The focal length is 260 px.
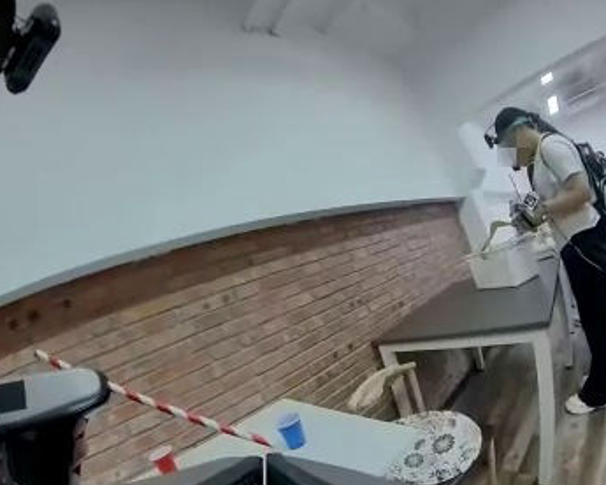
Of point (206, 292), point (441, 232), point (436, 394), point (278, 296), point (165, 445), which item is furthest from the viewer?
point (441, 232)

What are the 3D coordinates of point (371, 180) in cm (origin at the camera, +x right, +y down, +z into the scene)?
(40.6, -37.8, 163.9)

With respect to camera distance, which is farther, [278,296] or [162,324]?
[278,296]

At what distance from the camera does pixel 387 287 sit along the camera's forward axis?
1.585m

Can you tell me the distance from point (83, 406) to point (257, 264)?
1030 millimetres

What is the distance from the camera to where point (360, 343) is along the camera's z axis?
1.299m

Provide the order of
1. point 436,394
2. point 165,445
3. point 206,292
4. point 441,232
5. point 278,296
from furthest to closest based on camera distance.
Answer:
point 441,232 > point 436,394 > point 278,296 > point 206,292 > point 165,445

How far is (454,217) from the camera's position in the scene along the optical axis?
103.59 inches

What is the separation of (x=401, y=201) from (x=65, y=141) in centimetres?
179.3

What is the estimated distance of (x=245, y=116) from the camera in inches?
49.79

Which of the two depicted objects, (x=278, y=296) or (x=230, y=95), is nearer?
(x=278, y=296)

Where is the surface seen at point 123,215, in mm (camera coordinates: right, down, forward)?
(-572, -119, 770)

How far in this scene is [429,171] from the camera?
7.463 feet

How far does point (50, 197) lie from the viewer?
2.144 feet

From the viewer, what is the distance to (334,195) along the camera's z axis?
1.377 m

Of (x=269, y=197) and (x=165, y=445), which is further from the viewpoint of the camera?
(x=269, y=197)

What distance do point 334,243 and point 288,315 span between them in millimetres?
507

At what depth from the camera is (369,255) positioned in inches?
62.52

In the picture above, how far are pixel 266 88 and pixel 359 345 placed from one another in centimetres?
146.3

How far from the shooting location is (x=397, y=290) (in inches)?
64.47

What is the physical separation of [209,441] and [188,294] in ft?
1.815

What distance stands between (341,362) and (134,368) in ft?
3.018

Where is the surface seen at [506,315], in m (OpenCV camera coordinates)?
(0.853, 0.244, 0.957)
